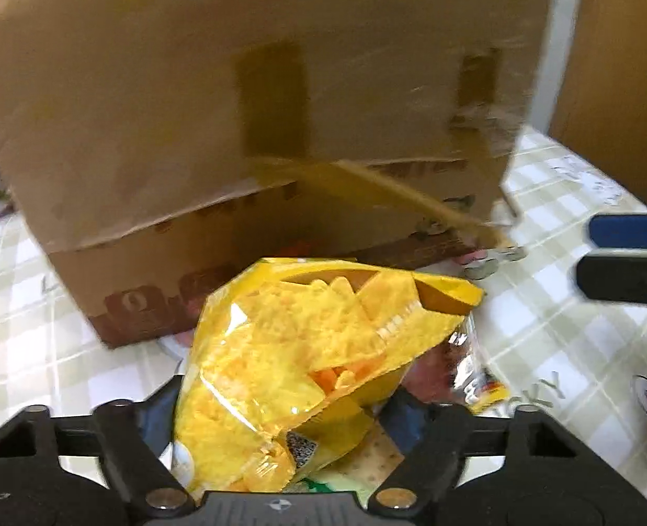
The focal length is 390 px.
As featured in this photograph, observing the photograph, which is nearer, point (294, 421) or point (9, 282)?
point (294, 421)

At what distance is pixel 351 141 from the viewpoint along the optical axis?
17.8 centimetres

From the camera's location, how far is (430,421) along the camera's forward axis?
97 mm

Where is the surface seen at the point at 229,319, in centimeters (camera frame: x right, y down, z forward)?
(-2.9, 1.7, 11.9)

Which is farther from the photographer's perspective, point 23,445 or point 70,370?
point 70,370

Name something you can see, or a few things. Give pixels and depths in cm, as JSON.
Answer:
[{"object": "taped cardboard box", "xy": [248, 110], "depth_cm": 14.9}]

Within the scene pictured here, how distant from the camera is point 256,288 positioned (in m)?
0.123

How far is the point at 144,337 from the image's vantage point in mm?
223

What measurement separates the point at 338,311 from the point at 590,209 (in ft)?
1.272

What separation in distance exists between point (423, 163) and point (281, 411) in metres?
0.157

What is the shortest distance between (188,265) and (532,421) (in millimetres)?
174

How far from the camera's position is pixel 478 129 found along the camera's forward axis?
0.204 metres

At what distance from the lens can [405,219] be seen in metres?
0.240

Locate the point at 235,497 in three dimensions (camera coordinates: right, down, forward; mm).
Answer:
(-14, 40, 57)

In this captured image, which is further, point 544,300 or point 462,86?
point 544,300

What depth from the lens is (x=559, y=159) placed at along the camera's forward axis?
43.1 centimetres

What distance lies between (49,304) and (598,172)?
2.065 feet

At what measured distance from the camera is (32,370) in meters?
0.199
